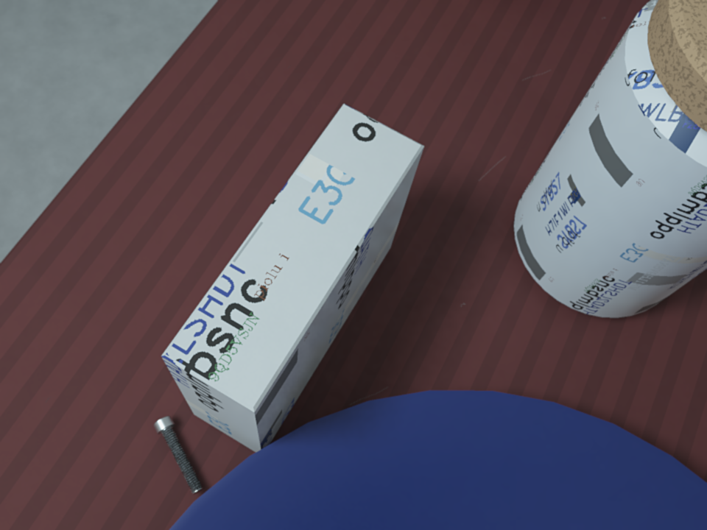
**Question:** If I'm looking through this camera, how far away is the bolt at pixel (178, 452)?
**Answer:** 0.232 m

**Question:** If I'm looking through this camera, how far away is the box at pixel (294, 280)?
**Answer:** 0.186 m

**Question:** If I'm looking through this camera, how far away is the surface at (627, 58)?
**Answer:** 0.186 m

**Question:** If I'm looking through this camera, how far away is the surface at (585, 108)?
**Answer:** 0.213 m

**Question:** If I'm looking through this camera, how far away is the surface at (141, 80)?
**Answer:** 1.332 m

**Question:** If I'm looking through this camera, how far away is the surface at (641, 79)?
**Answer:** 0.182 m

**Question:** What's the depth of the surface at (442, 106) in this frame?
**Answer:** 0.303 m

